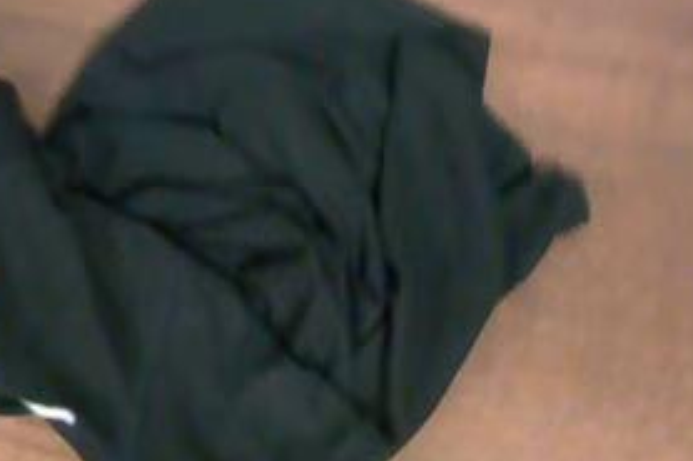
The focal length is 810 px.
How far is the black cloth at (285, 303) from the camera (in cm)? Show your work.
Physical span ≈ 31.1 cm
Endpoints: (71, 88), (412, 430)
Span in the image = sqrt((412 - 71)^2 + (430 - 88)^2) = 483 px
Distance from the camera = focal length * physical span / span in the image = 810 * 31.1 / 483 = 52.2 cm
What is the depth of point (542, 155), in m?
0.504
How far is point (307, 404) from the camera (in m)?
0.459
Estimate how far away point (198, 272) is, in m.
0.476
